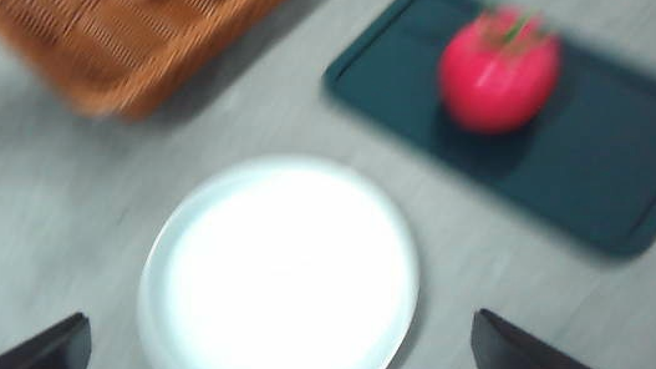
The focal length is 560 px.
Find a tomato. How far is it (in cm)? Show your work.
Location: (498, 69)
Opposite edges: (458, 31), (538, 112)
Size in pixels = √((538 − 458)² + (112 − 31)²) = 114 px
Physical size ≈ 7.8 cm
Depth = focal length × physical size / size in pixels = 560 × 7.8 / 114 = 38.3 cm
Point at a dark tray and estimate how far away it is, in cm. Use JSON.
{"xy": [608, 183], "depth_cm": 38.9}
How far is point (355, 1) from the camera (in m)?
0.51
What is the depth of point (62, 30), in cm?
53.4
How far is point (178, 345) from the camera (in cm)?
37.7
